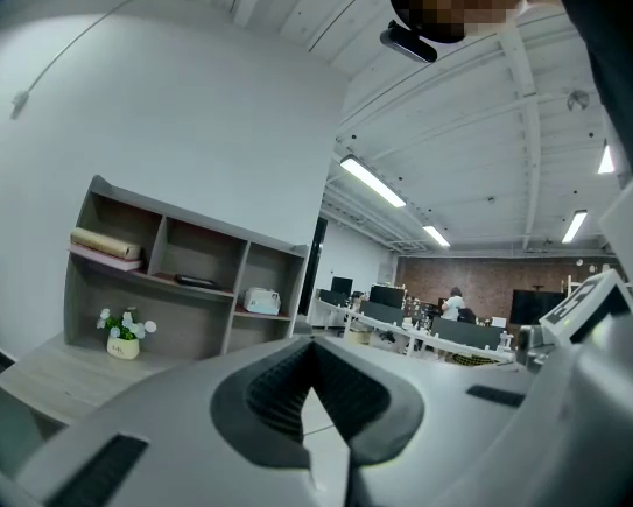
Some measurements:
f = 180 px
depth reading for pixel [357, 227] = 13.7 feet
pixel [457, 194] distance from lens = 7.3 feet
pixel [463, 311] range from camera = 6.8 feet
